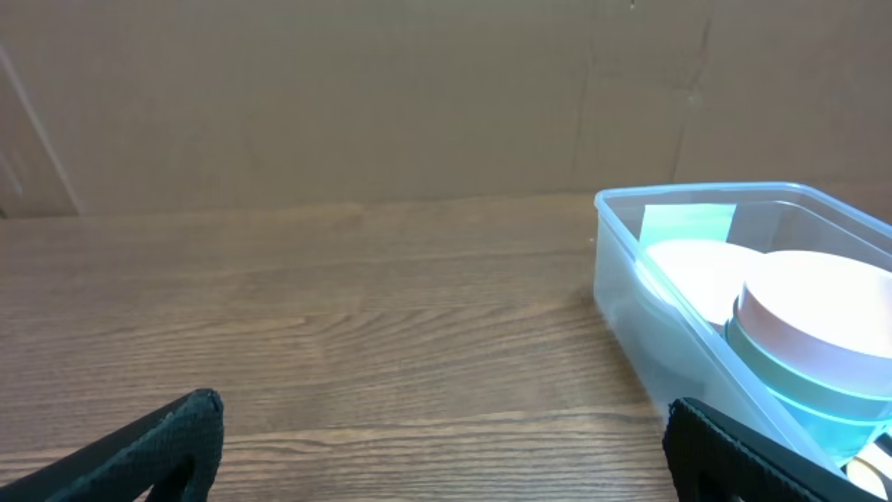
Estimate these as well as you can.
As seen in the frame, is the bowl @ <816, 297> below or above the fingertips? above
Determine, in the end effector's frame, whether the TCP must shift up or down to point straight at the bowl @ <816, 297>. down
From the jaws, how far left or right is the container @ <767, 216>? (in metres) right 0.28 m
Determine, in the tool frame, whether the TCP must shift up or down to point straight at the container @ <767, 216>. down
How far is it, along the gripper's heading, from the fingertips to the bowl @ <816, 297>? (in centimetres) 10 cm
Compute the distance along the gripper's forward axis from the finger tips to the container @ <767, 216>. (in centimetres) 29 cm
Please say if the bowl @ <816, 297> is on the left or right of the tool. right
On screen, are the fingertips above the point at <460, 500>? yes
